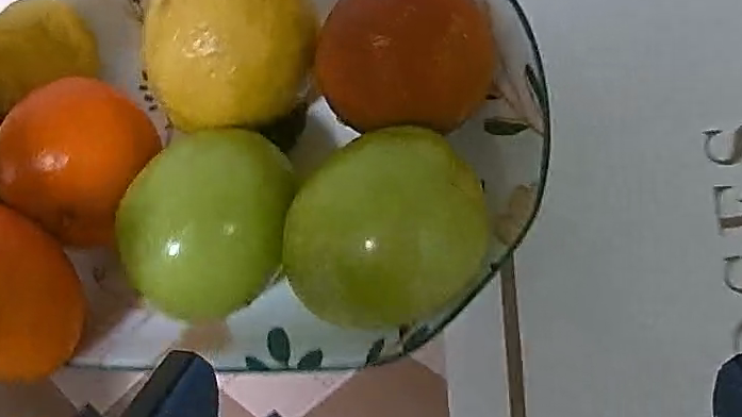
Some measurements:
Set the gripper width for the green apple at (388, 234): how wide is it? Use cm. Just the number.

5.8

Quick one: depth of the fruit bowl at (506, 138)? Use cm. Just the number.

21.2

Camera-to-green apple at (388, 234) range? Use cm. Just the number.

16.6

